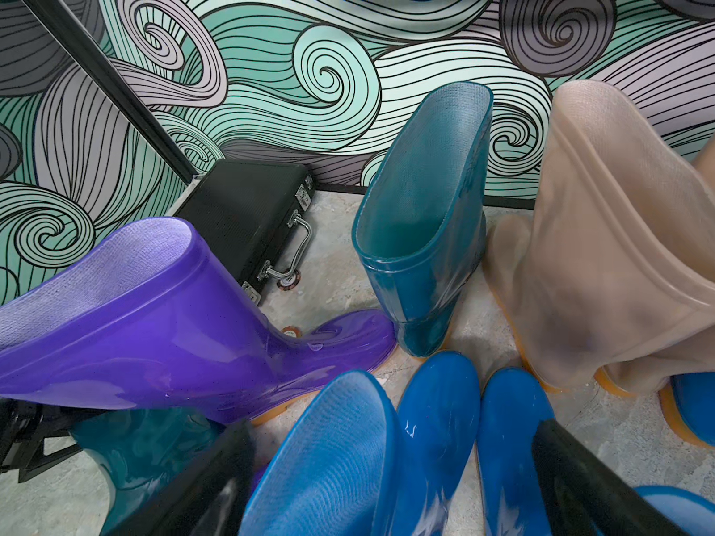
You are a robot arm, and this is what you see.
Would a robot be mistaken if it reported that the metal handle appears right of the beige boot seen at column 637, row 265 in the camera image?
Yes.
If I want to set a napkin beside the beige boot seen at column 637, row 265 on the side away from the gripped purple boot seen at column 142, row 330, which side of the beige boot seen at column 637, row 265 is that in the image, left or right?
Right.
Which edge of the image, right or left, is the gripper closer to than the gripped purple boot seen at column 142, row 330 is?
Right.
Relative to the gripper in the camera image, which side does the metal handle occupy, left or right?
Left.
